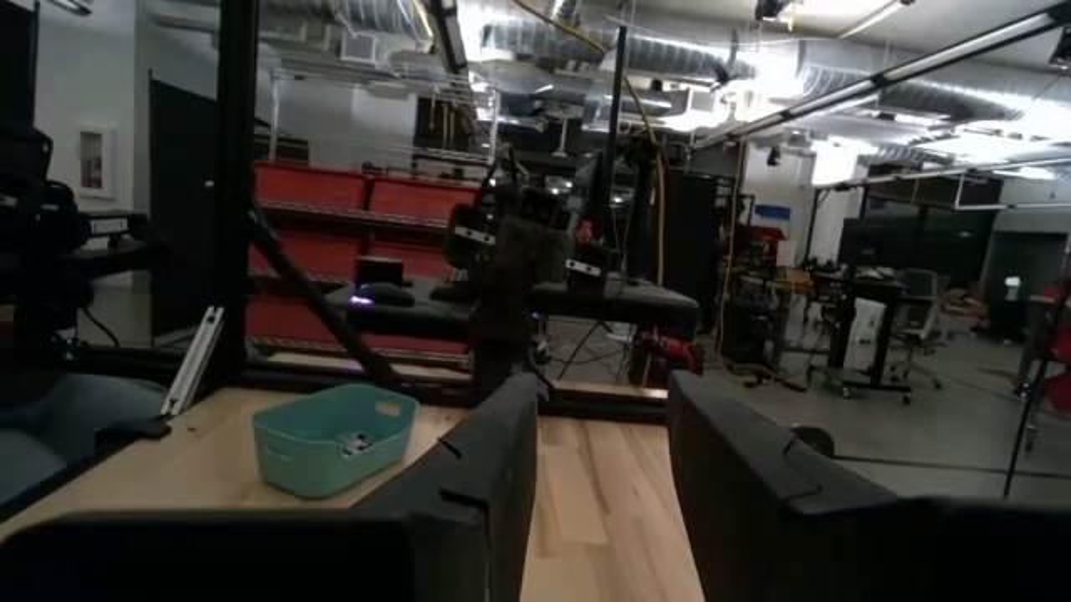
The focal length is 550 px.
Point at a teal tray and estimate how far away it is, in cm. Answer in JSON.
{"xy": [313, 460], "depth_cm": 46.6}
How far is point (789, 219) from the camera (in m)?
5.05
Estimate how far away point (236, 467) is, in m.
0.52
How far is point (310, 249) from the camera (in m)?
2.46
